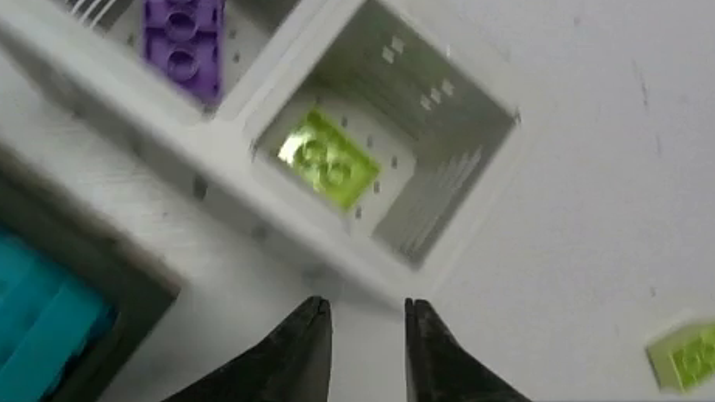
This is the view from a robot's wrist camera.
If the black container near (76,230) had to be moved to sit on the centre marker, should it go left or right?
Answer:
right
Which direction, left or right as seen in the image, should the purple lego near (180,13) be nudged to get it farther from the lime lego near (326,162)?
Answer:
left
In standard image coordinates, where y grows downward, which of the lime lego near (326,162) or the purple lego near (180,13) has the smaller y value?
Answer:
the purple lego
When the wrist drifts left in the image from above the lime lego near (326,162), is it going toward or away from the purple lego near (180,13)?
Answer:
toward
